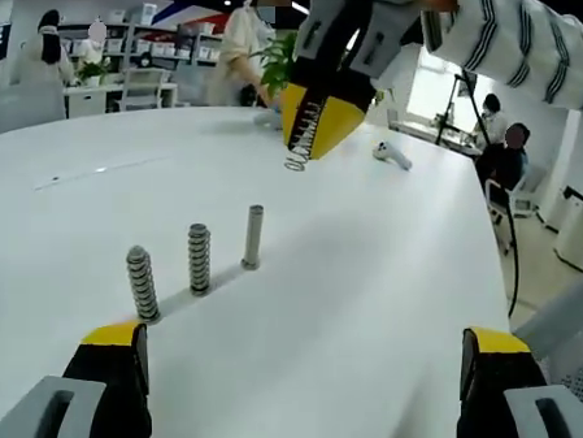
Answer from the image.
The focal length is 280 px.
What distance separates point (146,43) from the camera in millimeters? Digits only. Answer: 4143
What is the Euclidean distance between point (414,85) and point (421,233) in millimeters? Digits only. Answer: 5292
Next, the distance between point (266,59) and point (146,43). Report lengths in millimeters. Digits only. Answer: 5382
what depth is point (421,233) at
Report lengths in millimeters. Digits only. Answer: 365
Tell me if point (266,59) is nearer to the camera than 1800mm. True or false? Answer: true
